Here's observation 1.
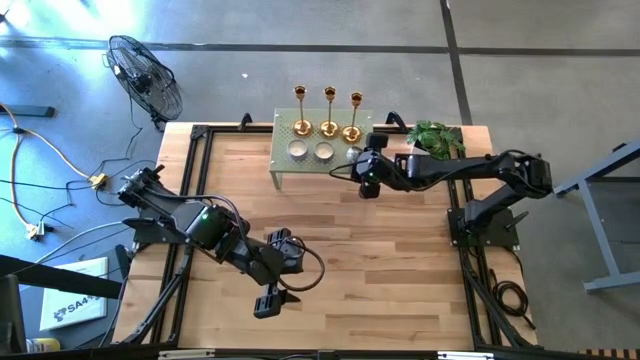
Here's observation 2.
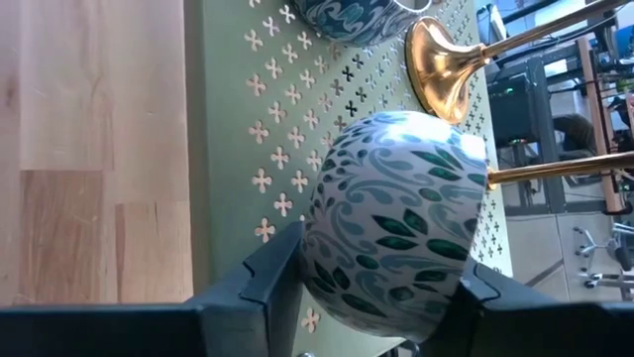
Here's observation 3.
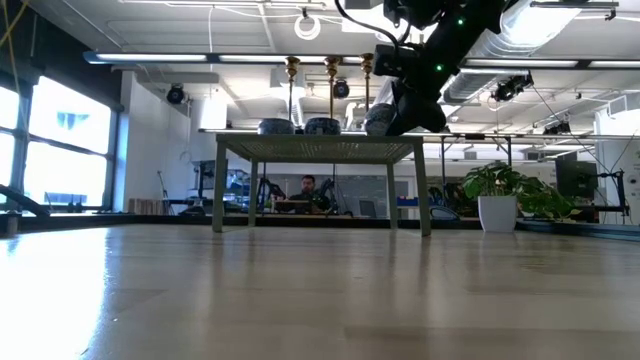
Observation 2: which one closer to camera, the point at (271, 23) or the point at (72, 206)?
The point at (271, 23)
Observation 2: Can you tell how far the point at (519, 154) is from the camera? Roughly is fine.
102 inches
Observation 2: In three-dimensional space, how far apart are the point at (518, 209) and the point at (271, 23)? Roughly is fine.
117 inches
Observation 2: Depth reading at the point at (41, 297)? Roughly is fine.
7 inches
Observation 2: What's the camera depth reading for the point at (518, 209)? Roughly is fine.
102 inches
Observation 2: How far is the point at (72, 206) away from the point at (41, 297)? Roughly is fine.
2 inches
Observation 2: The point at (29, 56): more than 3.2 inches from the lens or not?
Yes
